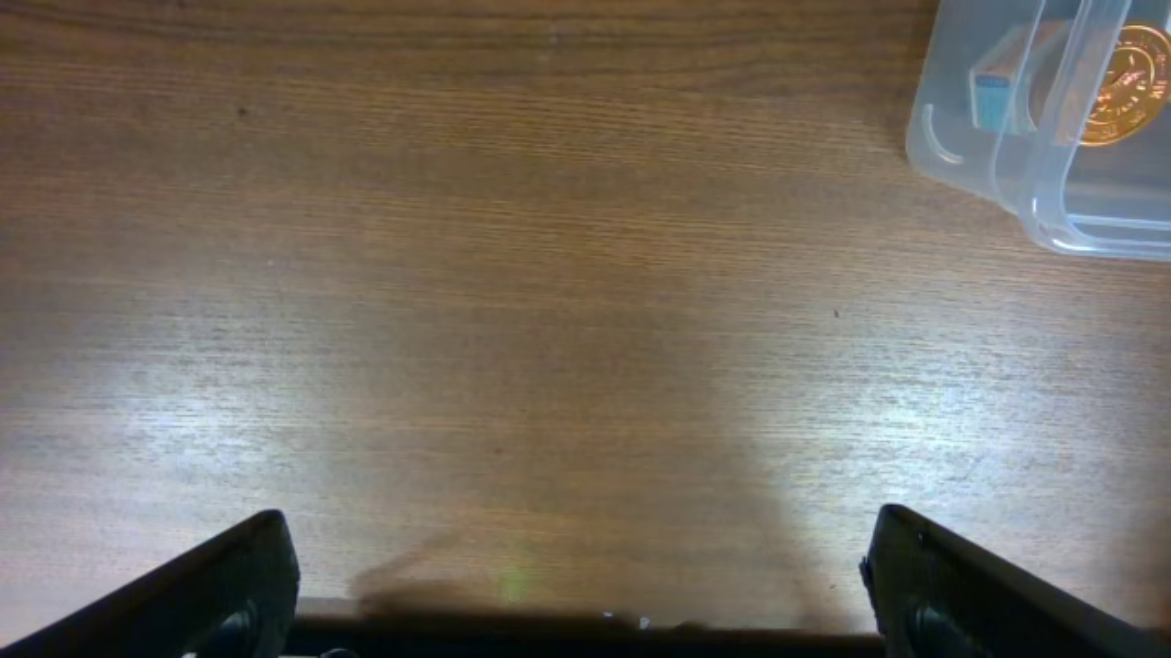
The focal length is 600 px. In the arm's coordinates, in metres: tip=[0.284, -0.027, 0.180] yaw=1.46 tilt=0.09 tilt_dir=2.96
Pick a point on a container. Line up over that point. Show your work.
Container: at (1021, 52)
Spot straight below the gripper: (584, 255)
Error right in the image ≈ 0.136 m
Error up in the image ≈ 0.083 m
Image right, in the arm's axes = (cos(yaw), sin(yaw)) = (cos(1.46), sin(1.46)) = (0.111, 0.994)
Image up, in the arm's axes = (-sin(yaw), cos(yaw)) = (-0.994, 0.111)
Move = error right * image right + error up * image up = 0.136 * (0.111, 0.994) + 0.083 * (-0.994, 0.111) = (-0.067, 0.144) m
New position = tip + move = (0.284, -0.027) + (-0.067, 0.144) = (0.217, 0.117) m
Length of the move = sqrt((-0.067)^2 + 0.144^2) = 0.159 m
Already lined up (within 0.02 m)? 0.159 >= 0.02, so no
